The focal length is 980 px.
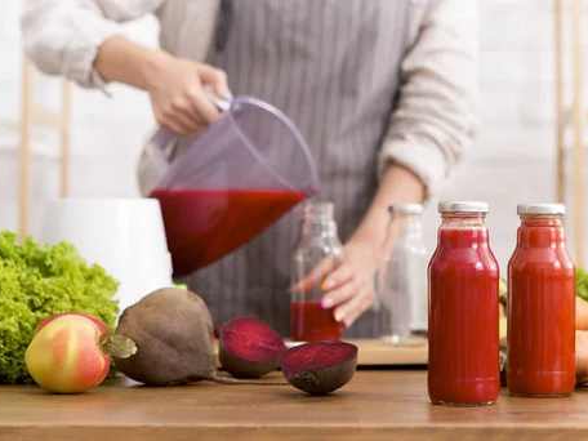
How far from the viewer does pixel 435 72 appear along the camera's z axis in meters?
1.91

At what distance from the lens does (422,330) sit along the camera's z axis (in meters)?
1.54

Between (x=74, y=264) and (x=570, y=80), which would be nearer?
(x=74, y=264)

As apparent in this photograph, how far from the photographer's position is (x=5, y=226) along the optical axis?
2969 mm

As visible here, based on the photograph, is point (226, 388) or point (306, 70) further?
point (306, 70)

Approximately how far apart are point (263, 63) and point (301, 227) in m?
0.57

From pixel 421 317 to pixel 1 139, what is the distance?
1.39 metres

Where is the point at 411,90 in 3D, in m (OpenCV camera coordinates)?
(0.23, -0.26, 1.94)

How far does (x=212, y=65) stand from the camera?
6.57ft

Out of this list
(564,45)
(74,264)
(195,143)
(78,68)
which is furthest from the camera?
(564,45)

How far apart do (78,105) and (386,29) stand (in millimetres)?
1265

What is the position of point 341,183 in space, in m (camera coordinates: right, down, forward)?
(0.10, -0.08, 2.00)

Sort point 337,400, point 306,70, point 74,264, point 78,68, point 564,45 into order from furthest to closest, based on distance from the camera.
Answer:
point 564,45 → point 306,70 → point 78,68 → point 74,264 → point 337,400

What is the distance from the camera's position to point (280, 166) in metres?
1.47

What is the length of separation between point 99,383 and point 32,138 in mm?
1798

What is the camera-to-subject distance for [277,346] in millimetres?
1037

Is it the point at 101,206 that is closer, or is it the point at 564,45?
the point at 101,206

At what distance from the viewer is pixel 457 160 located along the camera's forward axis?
192 centimetres

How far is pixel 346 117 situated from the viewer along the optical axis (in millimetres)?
1994

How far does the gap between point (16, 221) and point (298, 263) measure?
5.59 ft

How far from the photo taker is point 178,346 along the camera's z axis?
3.07ft

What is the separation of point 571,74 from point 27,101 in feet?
5.07

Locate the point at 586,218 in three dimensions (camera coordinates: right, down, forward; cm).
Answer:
(85, -1, 286)
